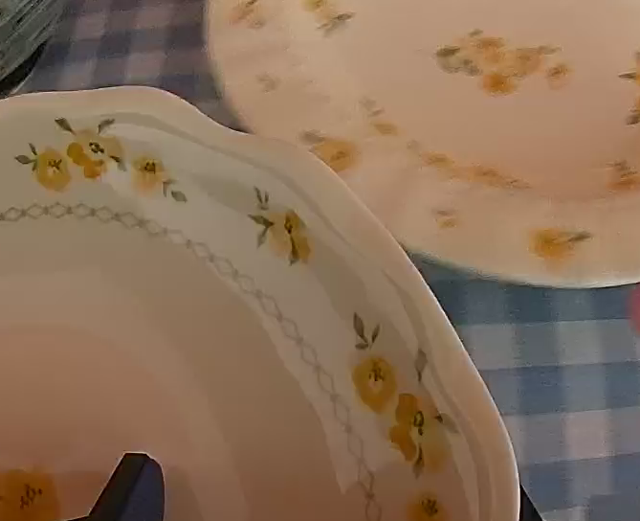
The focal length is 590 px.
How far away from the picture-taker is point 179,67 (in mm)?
211

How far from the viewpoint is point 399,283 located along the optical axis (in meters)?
0.10

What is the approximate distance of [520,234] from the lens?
0.14m

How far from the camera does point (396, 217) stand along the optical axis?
14.6cm

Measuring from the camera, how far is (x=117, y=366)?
12.4 cm

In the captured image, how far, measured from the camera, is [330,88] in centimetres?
17.2

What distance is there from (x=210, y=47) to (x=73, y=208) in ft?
0.23

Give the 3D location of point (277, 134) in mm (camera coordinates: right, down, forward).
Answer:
(-11, -34, 156)

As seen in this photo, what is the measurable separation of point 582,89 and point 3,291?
19.8 centimetres

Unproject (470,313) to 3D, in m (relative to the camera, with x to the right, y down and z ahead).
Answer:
(0.045, 0.015, 0.171)

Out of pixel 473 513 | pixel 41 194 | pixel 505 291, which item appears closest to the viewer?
pixel 473 513

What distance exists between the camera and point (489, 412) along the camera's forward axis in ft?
0.30

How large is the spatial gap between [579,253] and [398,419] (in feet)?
0.24

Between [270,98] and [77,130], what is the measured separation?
58mm

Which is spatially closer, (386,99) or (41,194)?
(41,194)

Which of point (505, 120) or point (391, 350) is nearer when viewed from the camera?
point (391, 350)

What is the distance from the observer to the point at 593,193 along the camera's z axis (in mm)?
161

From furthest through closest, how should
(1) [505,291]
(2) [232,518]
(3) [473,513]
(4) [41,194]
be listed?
(1) [505,291] → (4) [41,194] → (2) [232,518] → (3) [473,513]

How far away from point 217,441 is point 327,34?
0.462ft

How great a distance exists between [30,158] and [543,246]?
12.8 centimetres

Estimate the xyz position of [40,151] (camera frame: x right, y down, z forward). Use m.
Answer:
(-0.065, -0.027, 0.126)

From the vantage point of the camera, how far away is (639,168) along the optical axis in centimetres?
16.8

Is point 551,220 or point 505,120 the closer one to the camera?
point 551,220
